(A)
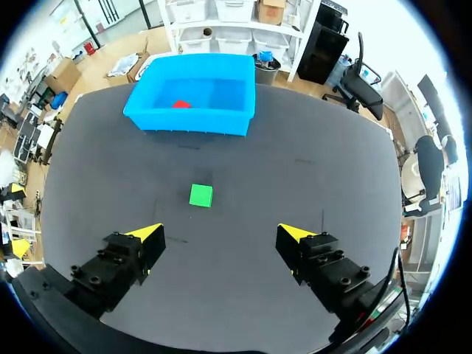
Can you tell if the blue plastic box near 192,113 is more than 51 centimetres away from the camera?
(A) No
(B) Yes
(A)
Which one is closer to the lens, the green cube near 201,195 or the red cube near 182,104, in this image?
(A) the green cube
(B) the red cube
(A)
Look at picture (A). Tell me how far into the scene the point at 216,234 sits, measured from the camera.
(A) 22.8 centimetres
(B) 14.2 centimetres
(A)
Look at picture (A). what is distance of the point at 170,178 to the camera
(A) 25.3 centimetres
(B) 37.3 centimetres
(A)
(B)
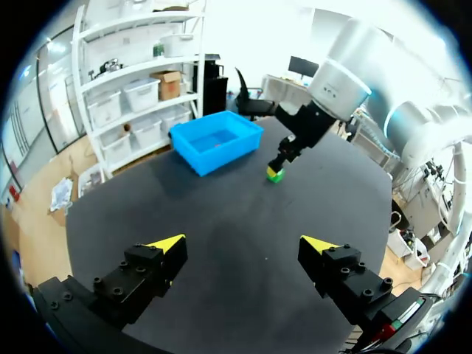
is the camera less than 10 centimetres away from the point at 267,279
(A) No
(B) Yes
(A)
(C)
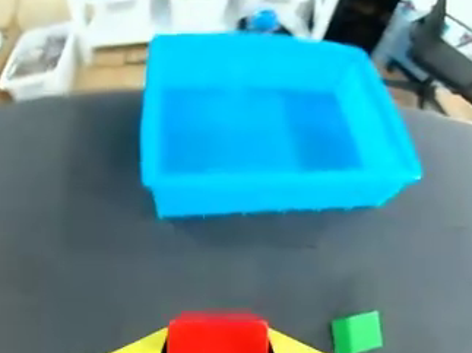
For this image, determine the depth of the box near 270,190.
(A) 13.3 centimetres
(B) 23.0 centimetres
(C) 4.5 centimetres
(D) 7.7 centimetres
(B)
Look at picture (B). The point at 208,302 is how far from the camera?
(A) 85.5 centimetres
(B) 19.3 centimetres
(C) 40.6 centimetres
(B)
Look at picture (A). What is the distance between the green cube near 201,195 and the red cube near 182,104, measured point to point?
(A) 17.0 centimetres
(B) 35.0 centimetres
(A)
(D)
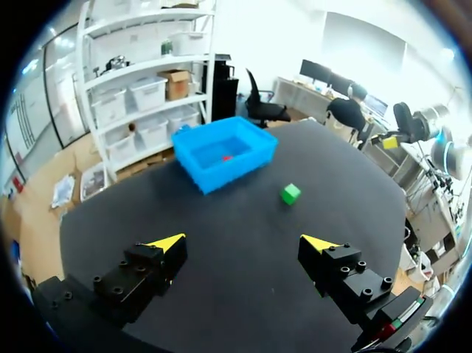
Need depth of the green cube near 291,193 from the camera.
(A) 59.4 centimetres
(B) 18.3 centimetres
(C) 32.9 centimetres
(C)
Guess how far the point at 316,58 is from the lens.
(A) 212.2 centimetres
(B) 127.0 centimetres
(A)
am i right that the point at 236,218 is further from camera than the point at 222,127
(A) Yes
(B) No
(B)
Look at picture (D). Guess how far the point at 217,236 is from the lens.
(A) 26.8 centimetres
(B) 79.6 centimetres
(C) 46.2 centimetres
(A)
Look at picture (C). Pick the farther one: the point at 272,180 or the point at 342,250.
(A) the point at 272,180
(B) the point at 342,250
(B)
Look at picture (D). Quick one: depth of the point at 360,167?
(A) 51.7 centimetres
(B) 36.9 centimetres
(A)
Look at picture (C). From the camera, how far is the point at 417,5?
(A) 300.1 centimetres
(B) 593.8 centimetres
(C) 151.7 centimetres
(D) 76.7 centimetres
(C)
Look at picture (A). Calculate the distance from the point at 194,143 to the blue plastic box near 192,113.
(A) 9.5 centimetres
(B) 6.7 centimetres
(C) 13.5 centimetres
(B)
